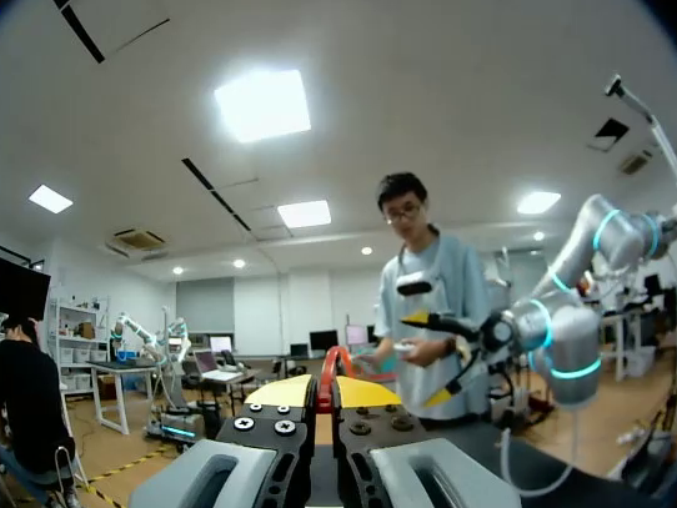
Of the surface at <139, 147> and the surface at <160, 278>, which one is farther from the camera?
surface at <160, 278>
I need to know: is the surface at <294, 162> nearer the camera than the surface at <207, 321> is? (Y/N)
Y
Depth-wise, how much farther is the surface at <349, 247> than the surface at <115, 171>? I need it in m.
2.65
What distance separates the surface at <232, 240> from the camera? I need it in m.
3.88
